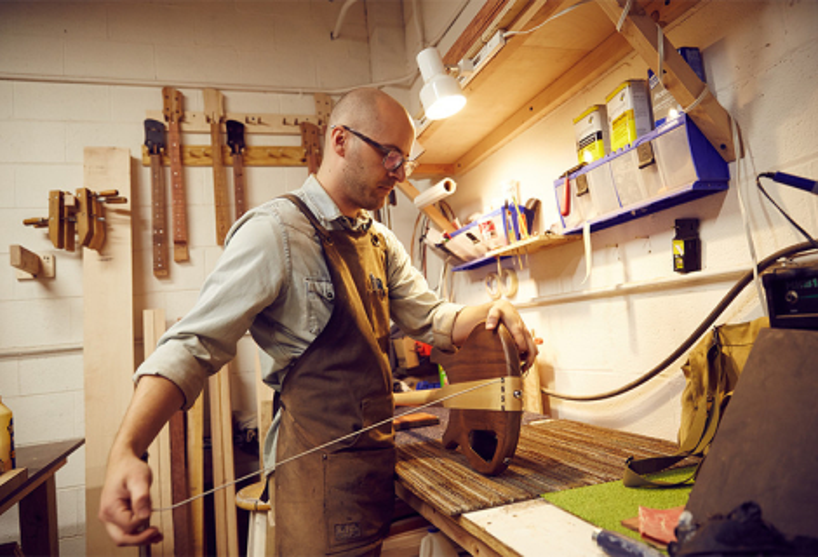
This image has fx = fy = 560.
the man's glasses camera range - 103.7cm
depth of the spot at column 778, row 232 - 91.4cm
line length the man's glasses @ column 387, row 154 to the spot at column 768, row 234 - 65.9cm
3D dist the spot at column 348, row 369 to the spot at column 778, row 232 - 73.0cm
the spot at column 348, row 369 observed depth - 91.2cm
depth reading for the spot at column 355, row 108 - 105.3cm
